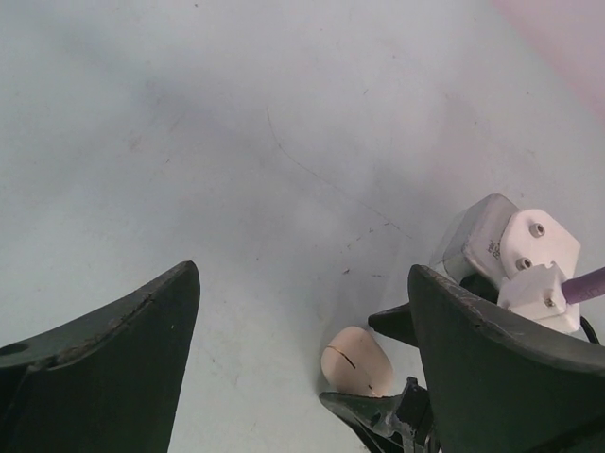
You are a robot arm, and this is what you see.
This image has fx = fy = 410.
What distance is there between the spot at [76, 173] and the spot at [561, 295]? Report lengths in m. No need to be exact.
0.25

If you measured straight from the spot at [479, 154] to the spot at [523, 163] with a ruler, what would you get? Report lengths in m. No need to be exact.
0.08

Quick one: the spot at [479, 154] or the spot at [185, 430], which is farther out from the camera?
spot at [479, 154]

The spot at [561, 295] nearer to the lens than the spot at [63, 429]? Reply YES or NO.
NO

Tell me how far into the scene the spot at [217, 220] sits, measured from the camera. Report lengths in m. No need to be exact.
0.27

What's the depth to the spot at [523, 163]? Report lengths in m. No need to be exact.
0.47

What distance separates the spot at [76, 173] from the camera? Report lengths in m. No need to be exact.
0.24

